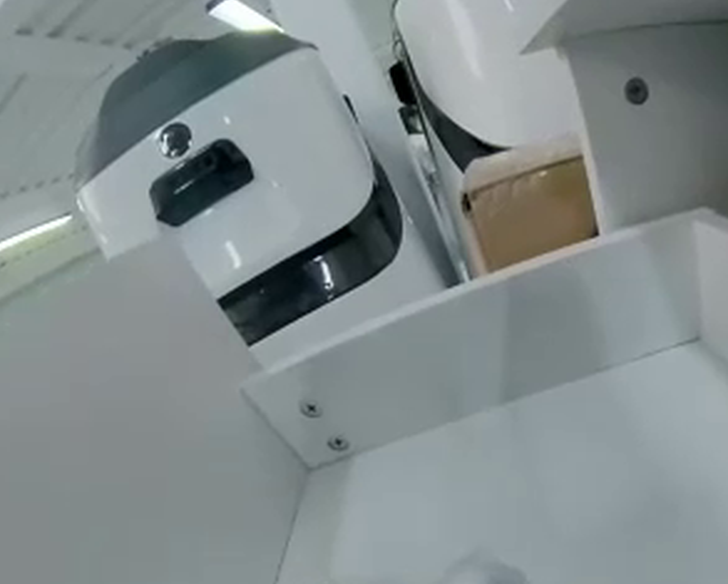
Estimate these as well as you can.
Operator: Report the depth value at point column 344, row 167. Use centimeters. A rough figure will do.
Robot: approx. 68 cm
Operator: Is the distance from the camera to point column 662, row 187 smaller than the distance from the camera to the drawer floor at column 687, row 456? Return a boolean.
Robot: false
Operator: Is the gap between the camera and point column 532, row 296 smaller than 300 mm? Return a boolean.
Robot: true
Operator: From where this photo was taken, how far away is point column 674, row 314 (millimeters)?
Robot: approx. 177 mm
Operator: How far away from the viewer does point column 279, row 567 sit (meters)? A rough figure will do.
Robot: approx. 0.19 m
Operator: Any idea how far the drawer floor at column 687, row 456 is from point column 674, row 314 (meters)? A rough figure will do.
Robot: approx. 0.10 m
